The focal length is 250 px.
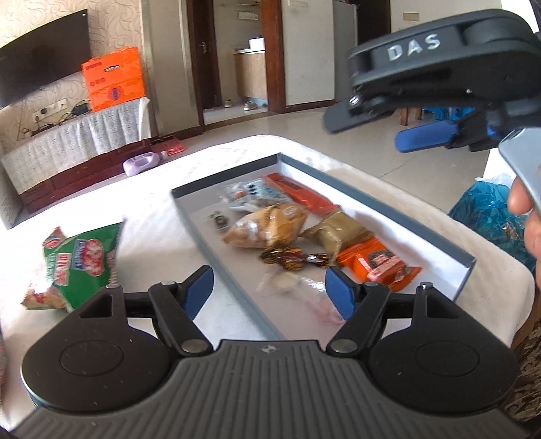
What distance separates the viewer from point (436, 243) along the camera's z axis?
20.0 cm

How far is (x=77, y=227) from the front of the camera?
0.309 meters

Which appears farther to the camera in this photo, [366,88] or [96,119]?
[96,119]

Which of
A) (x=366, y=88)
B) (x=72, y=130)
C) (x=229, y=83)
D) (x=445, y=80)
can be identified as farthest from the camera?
(x=229, y=83)

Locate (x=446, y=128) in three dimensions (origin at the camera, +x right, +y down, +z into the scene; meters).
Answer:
(0.128, -0.061, 0.143)

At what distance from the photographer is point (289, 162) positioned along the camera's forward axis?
0.351 metres

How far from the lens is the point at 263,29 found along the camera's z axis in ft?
7.171

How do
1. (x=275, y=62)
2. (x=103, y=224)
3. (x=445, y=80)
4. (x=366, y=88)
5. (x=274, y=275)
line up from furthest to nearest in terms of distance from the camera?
(x=275, y=62) → (x=103, y=224) → (x=274, y=275) → (x=366, y=88) → (x=445, y=80)

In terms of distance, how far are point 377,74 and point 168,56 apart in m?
2.197

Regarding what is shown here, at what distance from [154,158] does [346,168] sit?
5.002 feet

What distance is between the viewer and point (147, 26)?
143.1 cm

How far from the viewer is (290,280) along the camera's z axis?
211mm

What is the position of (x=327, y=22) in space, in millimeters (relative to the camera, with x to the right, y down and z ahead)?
(671, -2239, 2300)

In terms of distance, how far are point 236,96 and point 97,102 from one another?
237.7 centimetres

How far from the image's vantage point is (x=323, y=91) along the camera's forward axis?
9.106 feet

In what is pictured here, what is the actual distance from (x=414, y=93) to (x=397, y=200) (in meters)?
0.249

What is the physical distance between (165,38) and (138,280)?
2133 millimetres

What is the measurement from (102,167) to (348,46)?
310.8cm

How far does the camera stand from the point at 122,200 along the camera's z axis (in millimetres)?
364

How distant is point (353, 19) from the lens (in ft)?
8.116

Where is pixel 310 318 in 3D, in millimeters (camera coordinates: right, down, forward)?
(31, 82, 182)

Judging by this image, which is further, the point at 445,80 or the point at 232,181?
the point at 232,181
